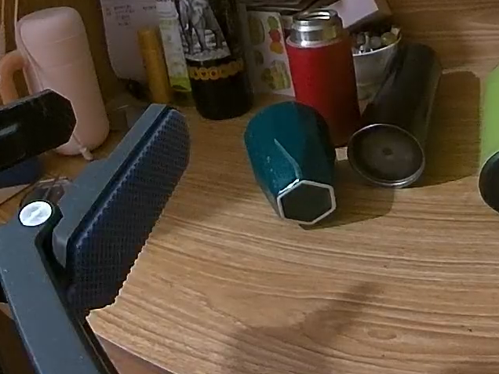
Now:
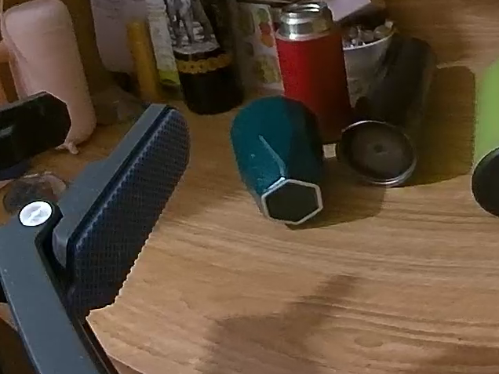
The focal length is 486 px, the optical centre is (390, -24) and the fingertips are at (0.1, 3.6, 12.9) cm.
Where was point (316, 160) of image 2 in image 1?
[328, 162]
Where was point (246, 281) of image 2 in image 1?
[261, 280]
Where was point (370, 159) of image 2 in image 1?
[379, 162]
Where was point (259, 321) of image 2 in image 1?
[275, 317]
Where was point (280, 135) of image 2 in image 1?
[294, 138]
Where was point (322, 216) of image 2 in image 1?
[334, 216]
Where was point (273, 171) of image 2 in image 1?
[288, 173]
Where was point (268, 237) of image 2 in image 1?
[281, 237]
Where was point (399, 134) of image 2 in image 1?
[408, 137]
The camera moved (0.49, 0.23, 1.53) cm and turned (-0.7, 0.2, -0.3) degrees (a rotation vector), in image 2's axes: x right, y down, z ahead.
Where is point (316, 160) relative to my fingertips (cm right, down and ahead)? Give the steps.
Match in image 1: (328, 162)
Lens distortion: large, but it mostly cancels out here
Without the rotation = (328, 162) rotated by (0.7, -0.2, 0.3) degrees = (326, 155)
Shift in x = 326 - 316 = 10 px
Pixels from centre = 326 - 390 = -64 px
Depth = (focal length × move right - pixels from centre × move ahead) / shift = (486 × 0.49 - (-64) × 1.53) / 10 = (238.14 - (-97.92)) / 10 = 336.06 / 10 = 33.6 cm
Right of the camera ≈ -5.5 cm
Down from the camera ≈ 13.5 cm
Offset = (right, down, depth) - fingertips = (-5.5, 13.5, 33.6) - (0.1, 3.6, 12.9) = (-5.6, 9.9, 20.7) cm
Between the fingers? no
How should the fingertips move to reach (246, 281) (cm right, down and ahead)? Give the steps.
Match in image 1: (261, 280)
Lens distortion: too large to triangulate
Depth ≈ 26.0 cm
Right of the camera ≈ -9.4 cm
Down from the camera ≈ 19.9 cm
Offset = (right, down, depth) - fingertips = (-9.4, 19.9, 26.0) - (0.1, 3.6, 12.9) = (-9.5, 16.3, 13.1) cm
Between the fingers? no
